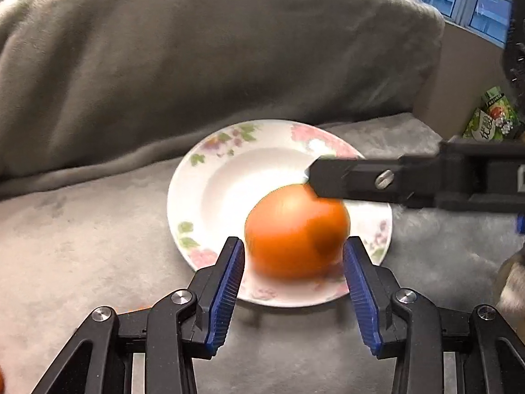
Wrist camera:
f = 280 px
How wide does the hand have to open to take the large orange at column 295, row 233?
2.5 in
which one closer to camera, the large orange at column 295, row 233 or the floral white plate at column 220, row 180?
the large orange
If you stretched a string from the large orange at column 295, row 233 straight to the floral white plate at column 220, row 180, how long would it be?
4.6 in
